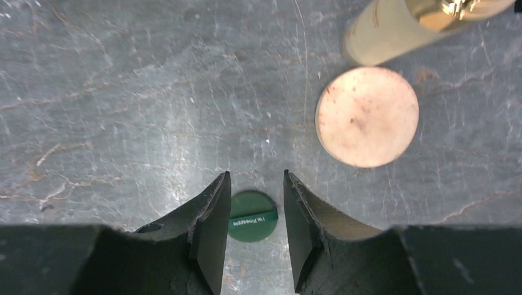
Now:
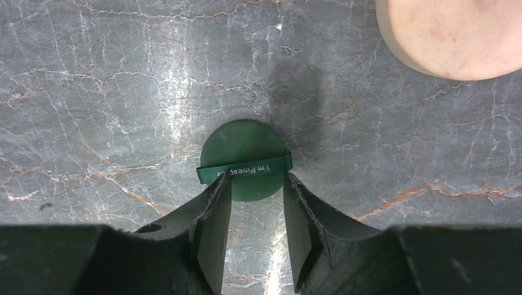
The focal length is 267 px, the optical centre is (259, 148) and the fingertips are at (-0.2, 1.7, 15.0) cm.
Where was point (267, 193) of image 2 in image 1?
[264, 236]
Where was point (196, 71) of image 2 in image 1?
[222, 163]
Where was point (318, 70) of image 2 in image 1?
[290, 162]
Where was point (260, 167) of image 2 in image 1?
[259, 218]
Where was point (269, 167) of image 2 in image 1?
[264, 218]
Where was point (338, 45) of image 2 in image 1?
[299, 150]
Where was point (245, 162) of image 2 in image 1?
[250, 215]
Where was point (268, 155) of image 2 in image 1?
[263, 211]
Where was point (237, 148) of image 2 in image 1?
[245, 207]
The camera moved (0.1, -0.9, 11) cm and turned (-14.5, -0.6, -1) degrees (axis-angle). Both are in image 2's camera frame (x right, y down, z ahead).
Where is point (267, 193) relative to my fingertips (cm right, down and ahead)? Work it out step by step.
Match in image 1: (264, 236)
Lens distortion: small
Corrected for the turn = (264, 236) rotated by (14.5, 0.6, 1) degrees = (266, 166)
Shift in y = 166 − 193 = -27 px
Pixels from centre = 166 − 148 = 18 px
Depth = (focal length × move down − pixels from centre × move ahead) / shift = (267 × (-0.9) − 18 × 11) / (-27) = (-240.3 − 198) / (-27) = -438.3 / (-27) = 16.2 cm
Right of the camera = (x − centre x) × depth / focal length = (267 − 259) × 16.2 / 267 = 0.5 cm
Down from the camera = (y − centre y) × depth / focal length = (193 − 148) × 16.2 / 267 = 2.7 cm
Offset = (right, down, depth) − fingertips = (0.5, 2.7, 16.2) − (-0.2, 1.7, 15.0) = (0.7, 1.0, 1.2) cm
Between the fingers? maybe
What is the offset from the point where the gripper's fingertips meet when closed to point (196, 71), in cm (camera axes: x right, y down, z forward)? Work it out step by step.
Match in image 1: (222, 163)
Lens distortion: small
Corrected for the turn = (222, 163) rotated by (14.5, 0.6, 1) degrees = (225, 94)
Shift in x = 225 − 196 = 29 px
Pixels from centre = 225 − 259 = -34 px
Depth = (focal length × move right − pixels from centre × move ahead) / shift = (267 × 0.1 − (-34) × 11) / 29 = (26.7 − (-374)) / 29 = 400.7 / 29 = 13.8 cm
Right of the camera = (x − centre x) × depth / focal length = (196 − 259) × 13.8 / 267 = -3.3 cm
Down from the camera = (y − centre y) × depth / focal length = (71 − 148) × 13.8 / 267 = -4.0 cm
Offset = (right, down, depth) − fingertips = (-3.3, -4.0, 13.8) − (-0.2, 1.7, 15.0) = (-3.1, -5.7, -1.2) cm
Between the fingers? no
